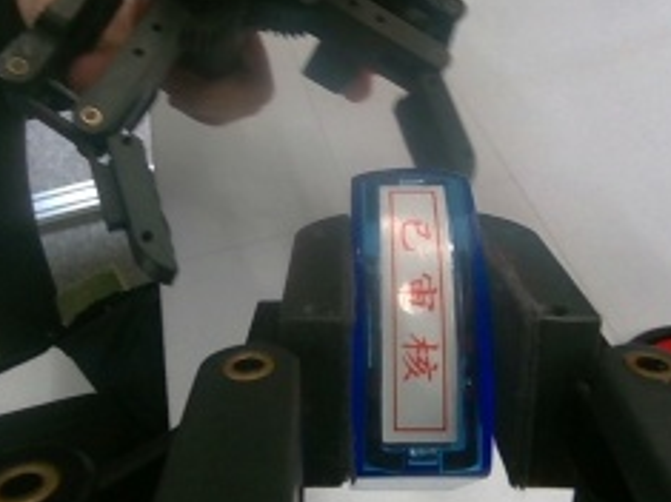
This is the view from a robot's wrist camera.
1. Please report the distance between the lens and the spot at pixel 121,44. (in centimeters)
19.1
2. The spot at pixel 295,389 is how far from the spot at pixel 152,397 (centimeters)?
30.4
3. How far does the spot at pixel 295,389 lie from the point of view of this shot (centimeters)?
6.8
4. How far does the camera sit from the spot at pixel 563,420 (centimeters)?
7.7
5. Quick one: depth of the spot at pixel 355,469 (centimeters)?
8.6
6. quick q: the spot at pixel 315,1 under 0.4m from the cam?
Yes.
